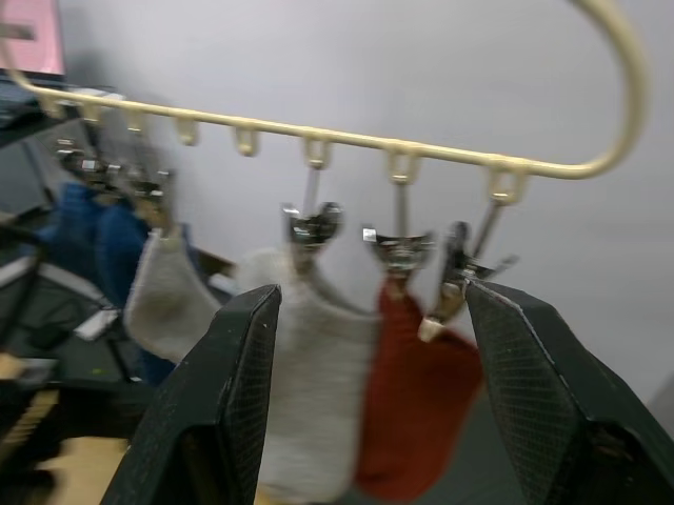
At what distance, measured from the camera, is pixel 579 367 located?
0.07 m

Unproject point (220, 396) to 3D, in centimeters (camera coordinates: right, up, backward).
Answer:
(-1.8, -2.2, -6.4)

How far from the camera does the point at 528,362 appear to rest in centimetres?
7.3

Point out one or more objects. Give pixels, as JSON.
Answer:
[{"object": "socks", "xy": [315, 390]}]

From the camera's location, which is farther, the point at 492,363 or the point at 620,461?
the point at 492,363

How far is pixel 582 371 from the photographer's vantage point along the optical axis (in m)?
0.07

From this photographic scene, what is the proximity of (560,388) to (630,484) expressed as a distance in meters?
0.01

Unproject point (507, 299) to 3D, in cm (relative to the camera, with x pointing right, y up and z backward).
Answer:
(3.5, -0.9, -8.5)

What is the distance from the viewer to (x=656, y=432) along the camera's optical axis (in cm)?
6.0

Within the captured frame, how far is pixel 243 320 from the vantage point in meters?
0.08

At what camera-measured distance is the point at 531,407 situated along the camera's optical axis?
71 mm

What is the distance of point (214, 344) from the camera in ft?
0.24

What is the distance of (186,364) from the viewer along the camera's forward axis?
72mm
